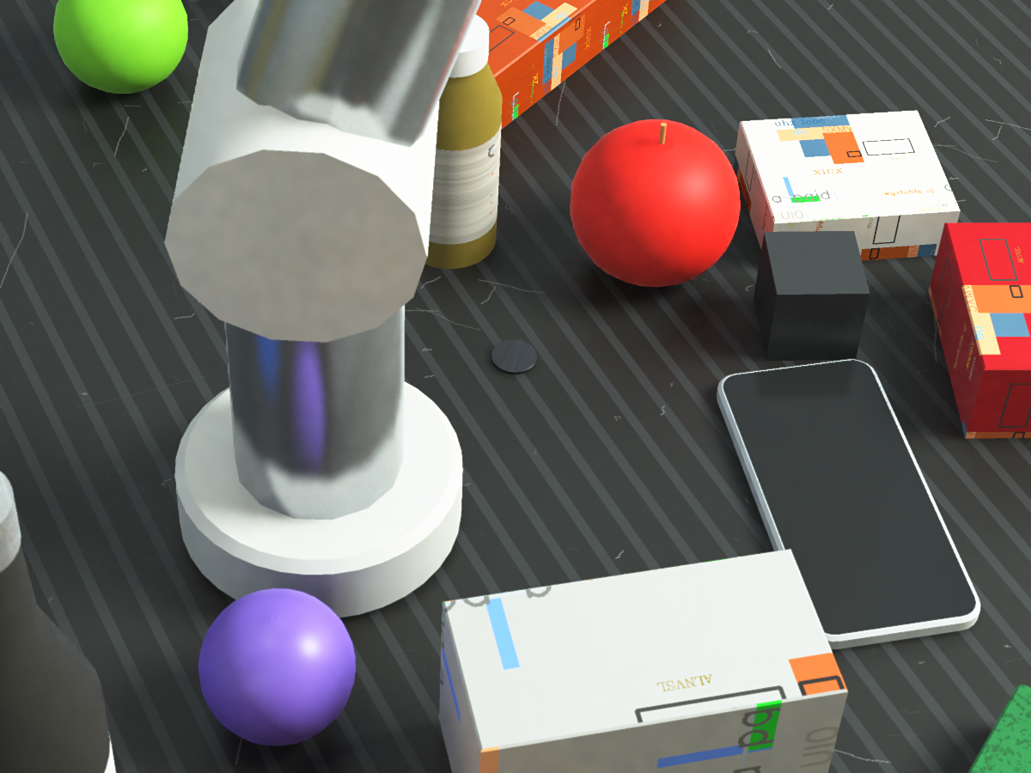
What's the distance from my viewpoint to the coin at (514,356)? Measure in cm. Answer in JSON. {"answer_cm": 95.5}
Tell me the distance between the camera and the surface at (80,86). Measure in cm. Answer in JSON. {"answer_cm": 107.6}
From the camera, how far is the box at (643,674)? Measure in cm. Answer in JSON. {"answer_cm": 75.2}
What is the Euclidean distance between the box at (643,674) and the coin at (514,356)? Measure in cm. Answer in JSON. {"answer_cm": 23.5}
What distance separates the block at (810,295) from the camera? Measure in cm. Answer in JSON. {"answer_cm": 93.5}
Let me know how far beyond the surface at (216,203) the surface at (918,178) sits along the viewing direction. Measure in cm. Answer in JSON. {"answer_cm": 29.8}
